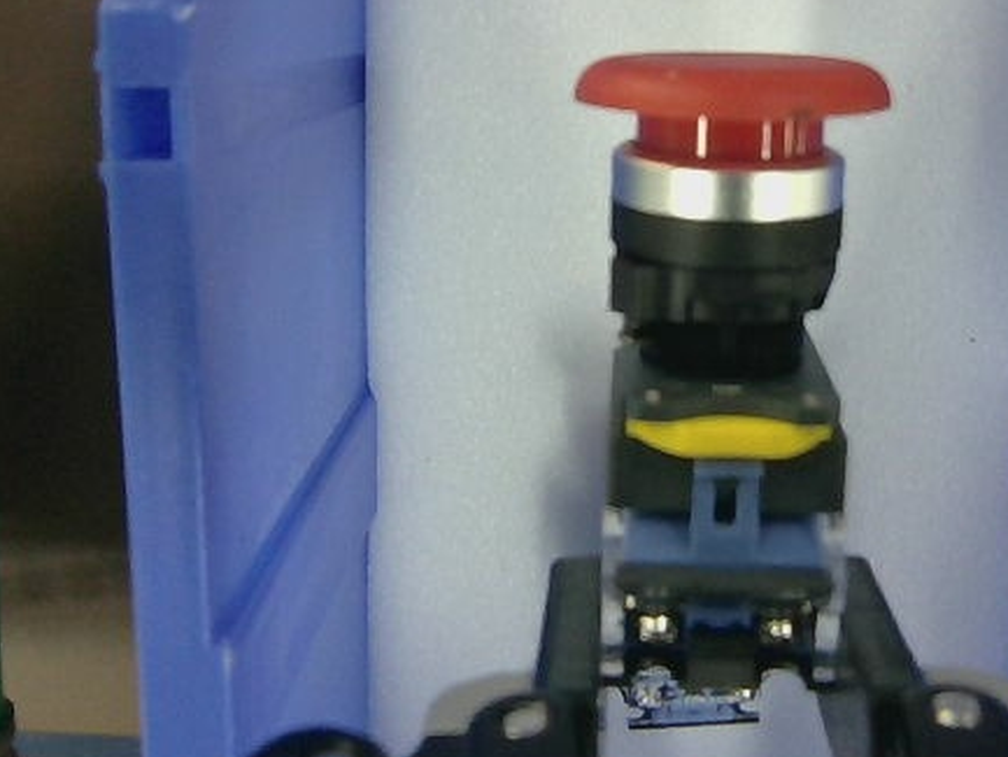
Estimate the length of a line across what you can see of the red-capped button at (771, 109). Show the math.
Actual span ≈ 3.3 cm
Endpoints: (615, 109), (885, 109)
Apparent span = 885 − 615 = 270 px
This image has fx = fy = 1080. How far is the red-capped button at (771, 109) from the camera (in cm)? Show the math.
Distance = focal length × actual span ÷ apparent span = 1080 × 3.3 ÷ 270 = 13.2 cm
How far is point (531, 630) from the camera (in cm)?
29.7
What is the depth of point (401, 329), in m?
0.28
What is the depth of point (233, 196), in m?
0.18
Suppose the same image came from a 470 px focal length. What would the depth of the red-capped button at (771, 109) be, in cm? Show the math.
Distance = focal length × actual span ÷ apparent span = 470 × 3.3 ÷ 270 = 5.7 cm
